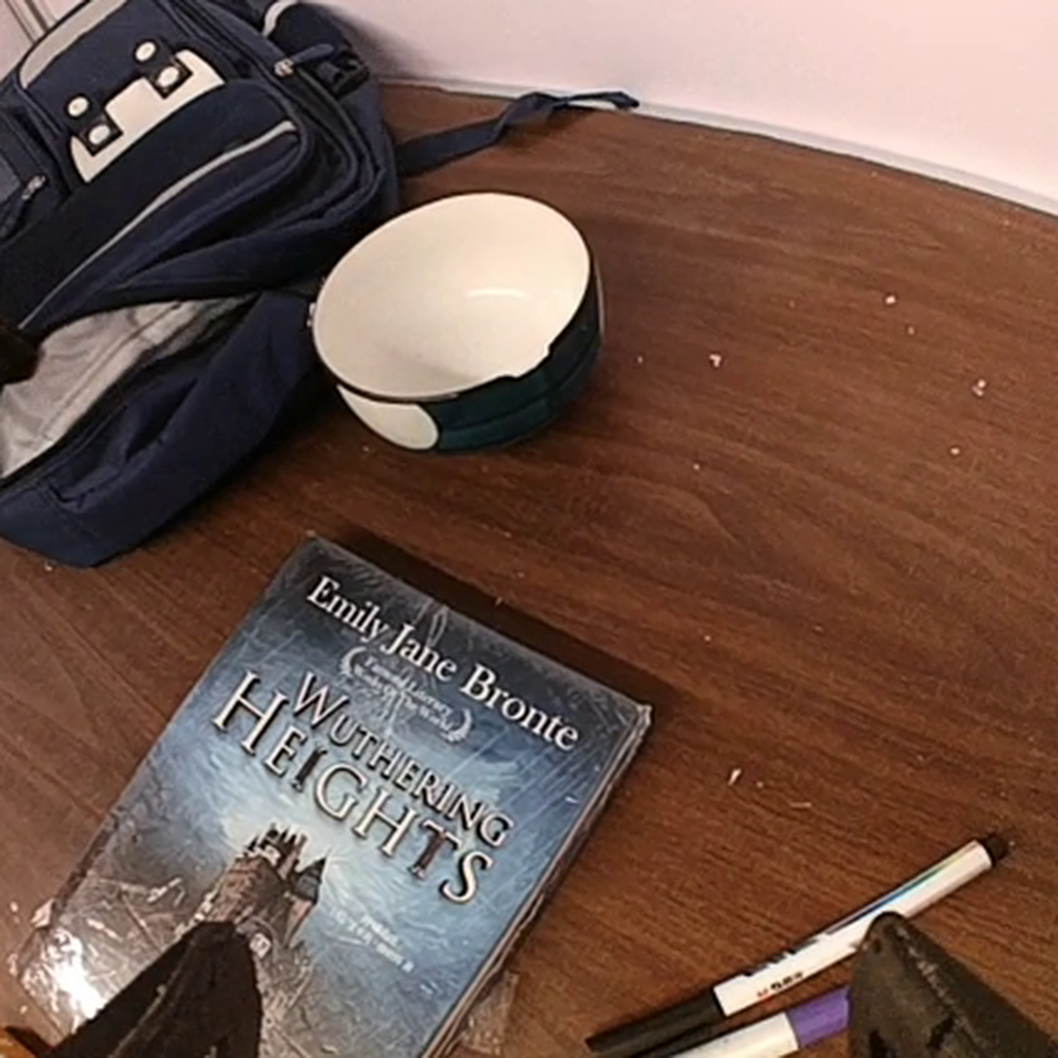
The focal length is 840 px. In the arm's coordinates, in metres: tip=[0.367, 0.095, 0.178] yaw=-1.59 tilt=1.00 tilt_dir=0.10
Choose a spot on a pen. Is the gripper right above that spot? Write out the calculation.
Pen: pixel (662, 1034)
Where the gripper would land: (652, 990)
Gap right in the picture ≈ 0.003 m
Gap up in the picture ≈ -0.014 m
Picture right, in the arm's axes = (cos(yaw), sin(yaw)) = (cos(-1.59), sin(-1.59)) = (-0.019, -1.000)
Picture up, in the arm's axes = (-sin(yaw), cos(yaw)) = (1.000, -0.019)
Move = gap right · picture right + gap up · picture up = 0.003 · (-0.019, -1.000) + (-0.014) · (1.000, -0.019) = (-0.014, -0.003) m
Goal = tip + move = (0.367, 0.095) + (-0.014, -0.003) = (0.353, 0.092) m
Length of the move = √((-0.014)² + (-0.003)²) = 0.014 m
Lined up (within 0.02 m)? 0.014 < 0.02, so yes
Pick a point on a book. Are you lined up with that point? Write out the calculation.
Book: pixel (377, 786)
Where the gripper would land: (652, 990)
Gap right in the picture ≈ -0.082 m
Gap up in the picture ≈ 0.066 m
Picture right, in the arm's axes = (cos(yaw), sin(yaw)) = (cos(-1.59), sin(-1.59)) = (-0.019, -1.000)
Picture up, in the arm's axes = (-sin(yaw), cos(yaw)) = (1.000, -0.019)
Move = gap right · picture right + gap up · picture up = -0.082 · (-0.019, -1.000) + 0.066 · (1.000, -0.019) = (0.068, 0.081) m
Goal = tip + move = (0.367, 0.095) + (0.068, 0.081) = (0.435, 0.176) m
Length of the move = √(0.068² + 0.081²) = 0.106 m
Lined up (within 0.02 m)? 0.106 ≥ 0.02, so no
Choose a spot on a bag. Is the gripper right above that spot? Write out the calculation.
Bag: pixel (189, 154)
Where the gripper would land: (652, 990)
Gap right in the picture ≈ -0.209 m
Gap up in the picture ≈ 0.389 m
Picture right, in the arm's axes = (cos(yaw), sin(yaw)) = (cos(-1.59), sin(-1.59)) = (-0.019, -1.000)
Picture up, in the arm's axes = (-sin(yaw), cos(yaw)) = (1.000, -0.019)
Move = gap right · picture right + gap up · picture up = -0.209 · (-0.019, -1.000) + 0.389 · (1.000, -0.019) = (0.393, 0.202) m
Goal = tip + move = (0.367, 0.095) + (0.393, 0.202) = (0.760, 0.297) m
Length of the move = √(0.393² + 0.202²) = 0.442 m
Lined up (within 0.02 m)? 0.442 ≥ 0.02, so no
